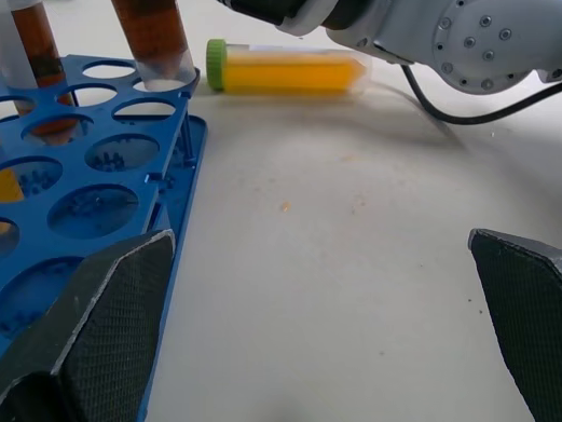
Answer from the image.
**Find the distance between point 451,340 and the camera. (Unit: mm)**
About 154 millimeters.

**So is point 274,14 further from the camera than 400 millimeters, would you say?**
no

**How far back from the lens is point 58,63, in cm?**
Roughly 21.7 centimeters.

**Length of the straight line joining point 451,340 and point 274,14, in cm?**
~17.1 centimeters

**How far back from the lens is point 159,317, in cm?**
9.0 centimeters, roughly.

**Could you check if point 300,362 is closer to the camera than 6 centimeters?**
no

